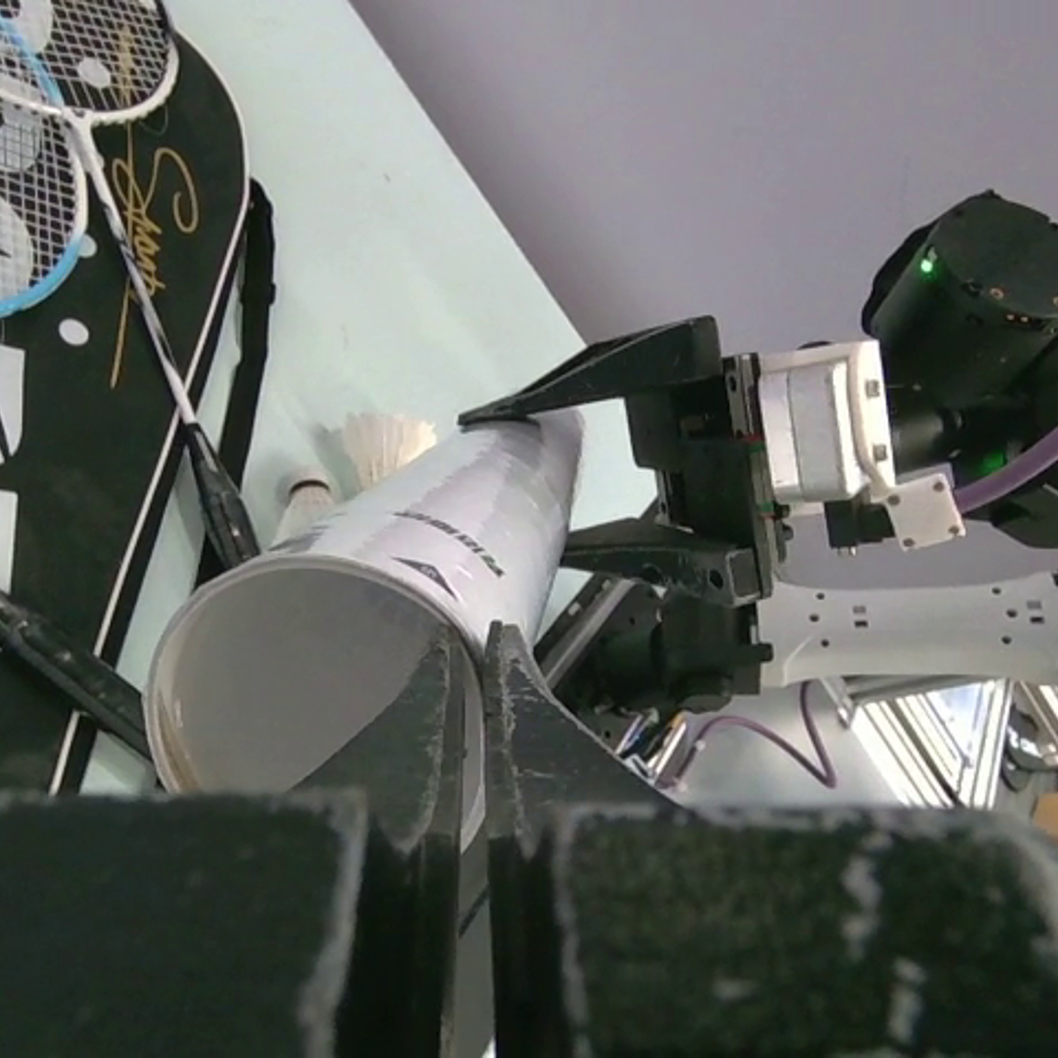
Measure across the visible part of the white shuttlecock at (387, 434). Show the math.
Physical size: about 5.3 cm
Opposite edges: (348, 459), (412, 419)
Size in pixels = sqrt((412 - 348)^2 + (459 - 419)^2) = 75 px
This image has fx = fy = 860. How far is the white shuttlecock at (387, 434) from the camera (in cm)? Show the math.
Distance from the camera = focal length * physical size / size in pixels = 860 * 5.3 / 75 = 60.8 cm
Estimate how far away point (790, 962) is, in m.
0.031
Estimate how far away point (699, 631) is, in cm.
59.8
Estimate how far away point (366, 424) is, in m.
0.580
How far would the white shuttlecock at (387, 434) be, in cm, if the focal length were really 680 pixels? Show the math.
Distance from the camera = focal length * physical size / size in pixels = 680 * 5.3 / 75 = 48.1 cm
